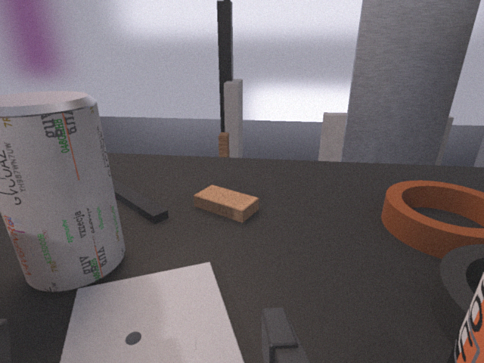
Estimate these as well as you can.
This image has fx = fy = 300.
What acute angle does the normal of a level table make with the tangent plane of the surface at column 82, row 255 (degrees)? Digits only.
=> 0
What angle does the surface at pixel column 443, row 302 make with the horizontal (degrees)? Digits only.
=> 90
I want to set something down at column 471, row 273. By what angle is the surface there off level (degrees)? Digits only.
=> 89
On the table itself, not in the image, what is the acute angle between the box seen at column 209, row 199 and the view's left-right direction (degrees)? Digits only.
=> 33
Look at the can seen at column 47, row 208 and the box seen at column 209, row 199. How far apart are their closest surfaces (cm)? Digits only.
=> 8
